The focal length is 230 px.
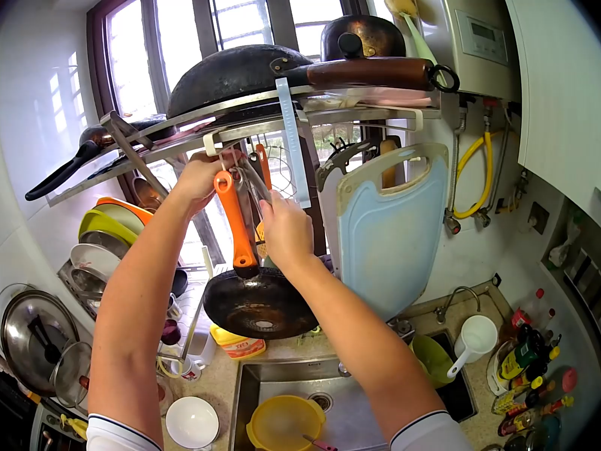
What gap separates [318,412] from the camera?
623 mm

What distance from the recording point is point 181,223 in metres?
0.301

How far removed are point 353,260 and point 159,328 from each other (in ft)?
0.913

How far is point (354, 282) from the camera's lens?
0.345m

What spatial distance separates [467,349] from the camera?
506 mm

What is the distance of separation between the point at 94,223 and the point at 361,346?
0.599 meters

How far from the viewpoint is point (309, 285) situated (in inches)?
12.51

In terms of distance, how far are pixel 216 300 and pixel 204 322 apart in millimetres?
569

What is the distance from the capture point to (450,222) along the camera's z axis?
53.0cm

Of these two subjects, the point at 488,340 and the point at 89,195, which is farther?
the point at 89,195

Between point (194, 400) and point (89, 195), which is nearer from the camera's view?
point (194, 400)

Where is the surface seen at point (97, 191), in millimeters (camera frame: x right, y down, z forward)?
(-791, -130, 635)

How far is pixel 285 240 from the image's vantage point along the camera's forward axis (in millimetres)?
339

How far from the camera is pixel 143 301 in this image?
214 mm

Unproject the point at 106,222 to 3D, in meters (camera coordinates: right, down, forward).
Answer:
(-0.443, -0.005, 0.389)

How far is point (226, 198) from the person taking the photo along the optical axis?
317mm

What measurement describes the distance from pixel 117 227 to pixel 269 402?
775 millimetres

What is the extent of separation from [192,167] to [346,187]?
23.3 cm

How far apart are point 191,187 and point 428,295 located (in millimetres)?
836

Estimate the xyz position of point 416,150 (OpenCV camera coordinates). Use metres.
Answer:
(0.160, -0.102, 0.276)
